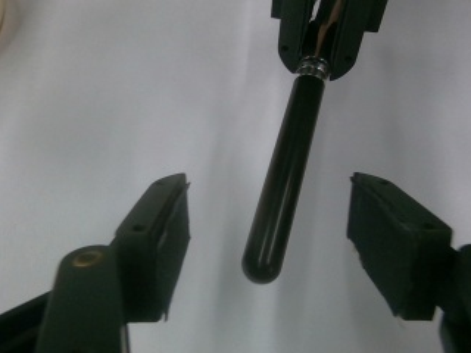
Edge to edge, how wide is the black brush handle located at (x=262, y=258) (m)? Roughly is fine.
about 0.01 m

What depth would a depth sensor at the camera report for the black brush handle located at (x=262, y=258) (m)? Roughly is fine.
about 0.09 m

